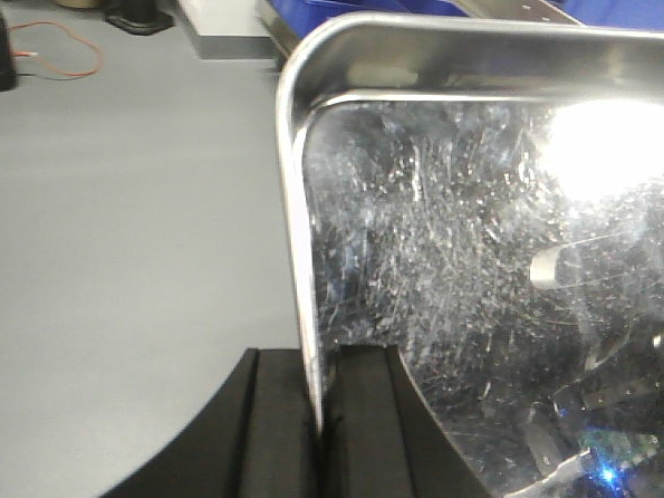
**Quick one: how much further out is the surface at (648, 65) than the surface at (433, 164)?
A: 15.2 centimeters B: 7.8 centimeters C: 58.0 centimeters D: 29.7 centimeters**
B

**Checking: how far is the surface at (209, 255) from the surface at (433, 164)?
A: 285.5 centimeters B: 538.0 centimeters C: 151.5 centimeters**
C

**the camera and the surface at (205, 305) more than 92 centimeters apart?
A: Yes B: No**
A

